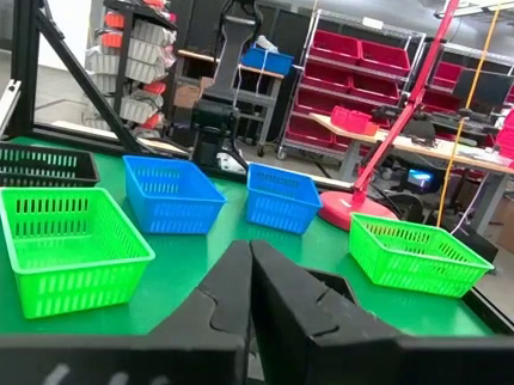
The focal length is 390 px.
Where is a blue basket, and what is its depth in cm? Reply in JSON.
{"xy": [283, 205], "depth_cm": 56.1}
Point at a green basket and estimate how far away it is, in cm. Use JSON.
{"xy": [66, 240], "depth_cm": 42.4}
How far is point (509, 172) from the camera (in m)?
2.415
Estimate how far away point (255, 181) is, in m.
0.687
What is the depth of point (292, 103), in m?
4.166
